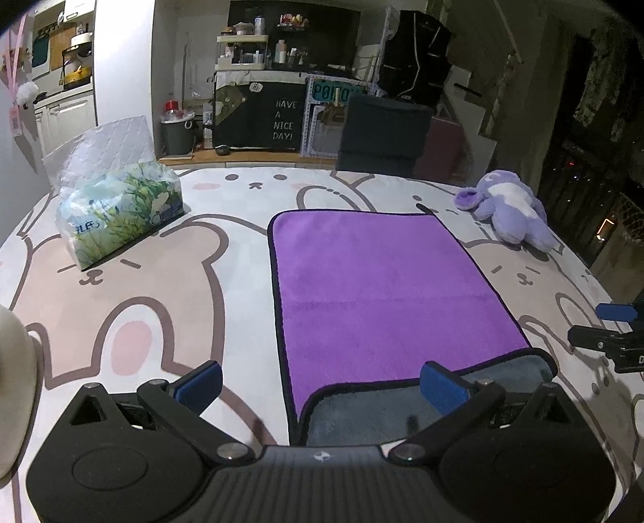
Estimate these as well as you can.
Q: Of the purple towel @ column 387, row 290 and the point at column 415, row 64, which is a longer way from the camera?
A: The point at column 415, row 64.
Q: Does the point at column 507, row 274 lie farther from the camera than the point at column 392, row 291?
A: Yep.
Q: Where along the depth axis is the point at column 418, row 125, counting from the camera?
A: 3.5 feet.
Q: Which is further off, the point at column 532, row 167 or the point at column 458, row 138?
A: The point at column 532, row 167.
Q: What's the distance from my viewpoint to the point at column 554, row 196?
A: 7.1 feet.
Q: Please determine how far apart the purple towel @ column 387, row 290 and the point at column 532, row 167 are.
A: 9.8 feet.
